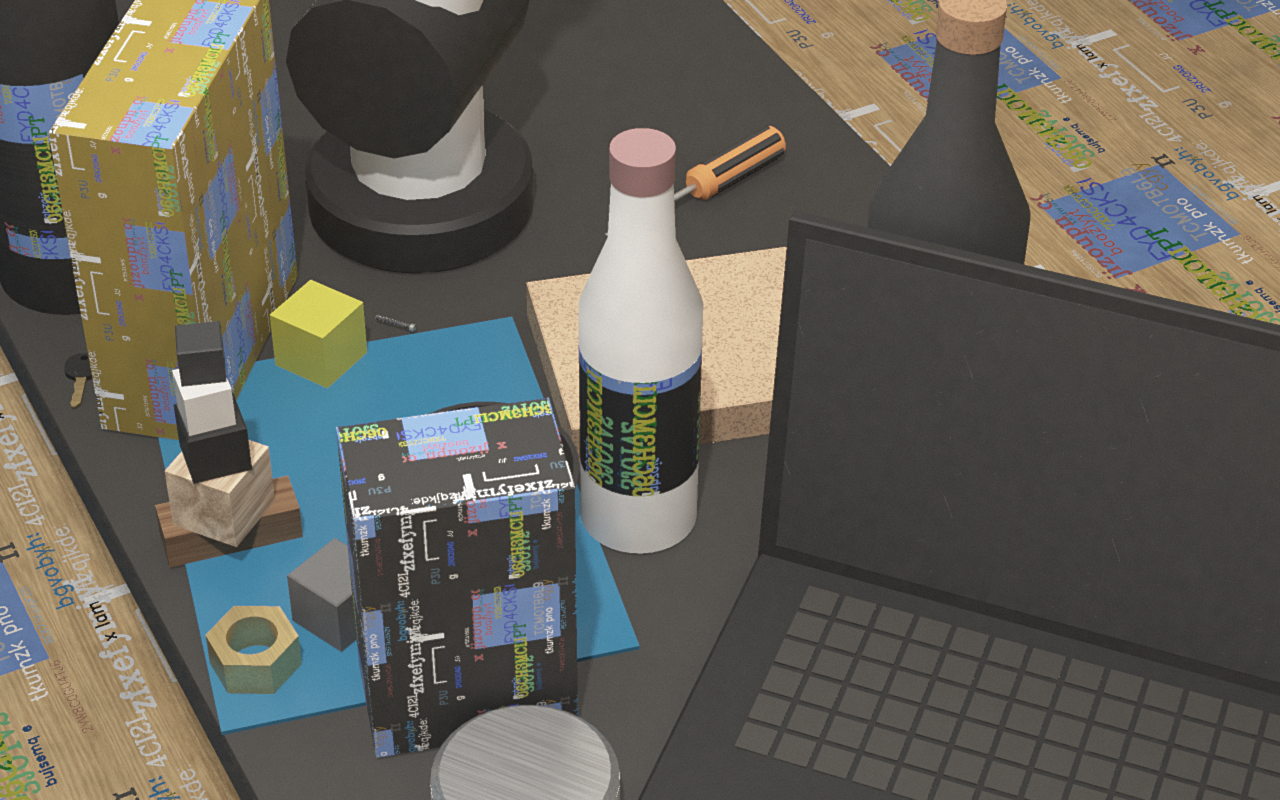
How wide does the nut measure, in meters?
0.04 m
Distance of the key from the lens, in meters?
1.39 m
What is the depth value of the block at (324,595), in meters?
1.22 m
